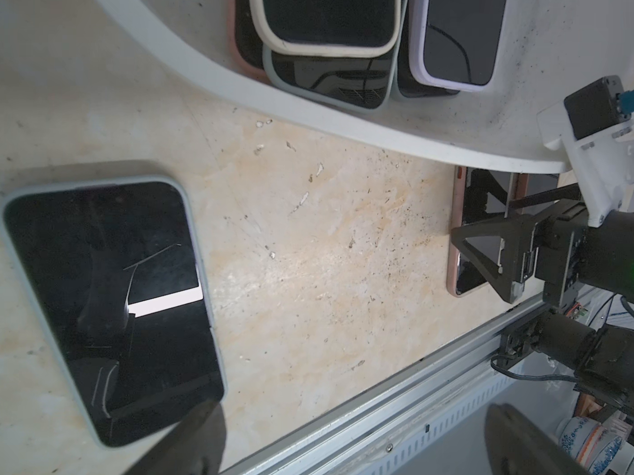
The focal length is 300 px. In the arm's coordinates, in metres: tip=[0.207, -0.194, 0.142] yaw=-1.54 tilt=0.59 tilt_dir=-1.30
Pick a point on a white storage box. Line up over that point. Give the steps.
White storage box: pixel (547, 40)
Going straight down, the gripper lands at: (238, 266)
Offset right in the image ≈ 0.284 m
Offset up in the image ≈ 0.147 m
Image right, in the arm's axes = (cos(yaw), sin(yaw)) = (cos(-1.54), sin(-1.54)) = (0.031, -1.000)
Image up, in the arm's axes = (-sin(yaw), cos(yaw)) = (1.000, 0.031)
Move = offset right × image right + offset up × image up = 0.284 × (0.031, -1.000) + 0.147 × (1.000, 0.031) = (0.156, -0.279) m
New position = tip + move = (0.207, -0.194) + (0.156, -0.279) = (0.363, -0.473) m
Length of the move = √(0.156² + (-0.279)²) = 0.320 m
Already lined up (within 0.02 m)? 0.320 ≥ 0.02, so no
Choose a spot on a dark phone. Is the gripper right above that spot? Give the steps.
Dark phone: pixel (109, 301)
Going straight down, the gripper lands at: (238, 266)
Offset right in the image ≈ -0.068 m
Offset up in the image ≈ 0.000 m
Image right, in the arm's axes = (cos(yaw), sin(yaw)) = (cos(-1.54), sin(-1.54)) = (0.031, -1.000)
Image up, in the arm's axes = (-sin(yaw), cos(yaw)) = (1.000, 0.031)
Move = offset right × image right + offset up × image up = -0.068 × (0.031, -1.000) + 0.000 × (1.000, 0.031) = (-0.002, 0.068) m
New position = tip + move = (0.207, -0.194) + (-0.002, 0.068) = (0.205, -0.126) m
Length of the move = √((-0.002)² + 0.068²) = 0.068 m
Lined up (within 0.02 m)? 0.068 ≥ 0.02, so no
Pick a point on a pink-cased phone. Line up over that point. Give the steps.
Pink-cased phone: pixel (476, 194)
Going straight down, the gripper lands at: (238, 266)
Offset right in the image ≈ 0.224 m
Offset up in the image ≈ 0.021 m
Image right, in the arm's axes = (cos(yaw), sin(yaw)) = (cos(-1.54), sin(-1.54)) = (0.031, -1.000)
Image up, in the arm's axes = (-sin(yaw), cos(yaw)) = (1.000, 0.031)
Move = offset right × image right + offset up × image up = 0.224 × (0.031, -1.000) + 0.021 × (1.000, 0.031) = (0.028, -0.223) m
New position = tip + move = (0.207, -0.194) + (0.028, -0.223) = (0.235, -0.417) m
Length of the move = √(0.028² + (-0.223)²) = 0.225 m
Already lined up (within 0.02 m)? 0.225 ≥ 0.02, so no
